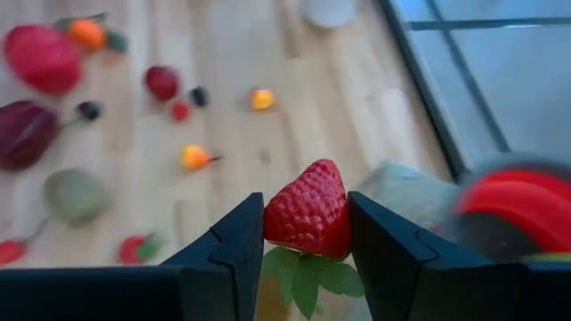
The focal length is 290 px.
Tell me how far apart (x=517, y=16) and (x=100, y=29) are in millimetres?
2547

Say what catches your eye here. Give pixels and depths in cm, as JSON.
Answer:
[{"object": "small red strawberry", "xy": [310, 209], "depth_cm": 9.7}]

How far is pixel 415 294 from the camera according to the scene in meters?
0.061

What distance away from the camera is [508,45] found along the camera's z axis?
6.060 ft

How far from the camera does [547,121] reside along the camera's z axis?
1.654m

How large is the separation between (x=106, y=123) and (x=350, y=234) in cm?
39.8

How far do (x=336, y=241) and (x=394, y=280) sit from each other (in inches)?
1.12

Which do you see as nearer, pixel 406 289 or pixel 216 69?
pixel 406 289

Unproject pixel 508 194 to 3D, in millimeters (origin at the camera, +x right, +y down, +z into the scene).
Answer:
(184, 30, 235)

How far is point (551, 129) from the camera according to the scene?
1636 mm

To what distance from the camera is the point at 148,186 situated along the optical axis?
14.45 inches

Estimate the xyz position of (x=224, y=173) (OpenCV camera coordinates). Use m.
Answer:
(-0.079, 0.020, 0.389)

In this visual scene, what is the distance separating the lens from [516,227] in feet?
0.836

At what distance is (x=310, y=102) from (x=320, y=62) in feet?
0.268

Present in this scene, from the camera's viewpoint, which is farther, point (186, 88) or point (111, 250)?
point (186, 88)

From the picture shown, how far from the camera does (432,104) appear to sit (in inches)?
18.47

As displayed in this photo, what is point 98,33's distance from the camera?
40.7cm

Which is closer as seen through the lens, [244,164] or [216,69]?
[244,164]
